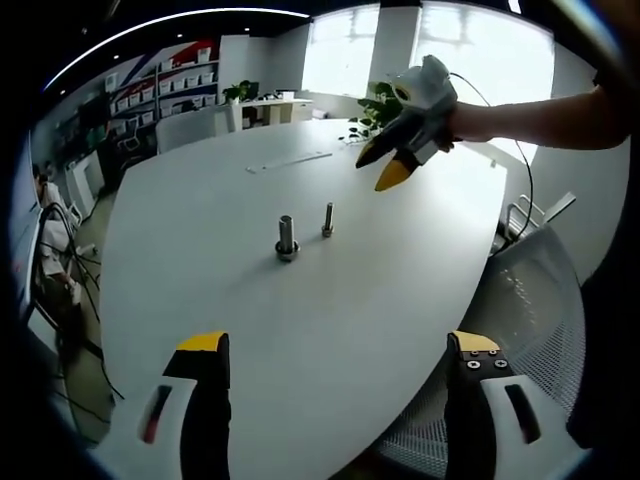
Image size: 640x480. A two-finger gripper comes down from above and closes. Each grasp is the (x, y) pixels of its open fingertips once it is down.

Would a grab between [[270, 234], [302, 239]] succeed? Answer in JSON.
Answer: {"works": true}

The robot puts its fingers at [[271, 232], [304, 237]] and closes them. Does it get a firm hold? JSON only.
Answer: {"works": true}

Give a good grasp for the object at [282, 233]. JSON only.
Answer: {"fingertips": [[273, 243], [298, 231]]}

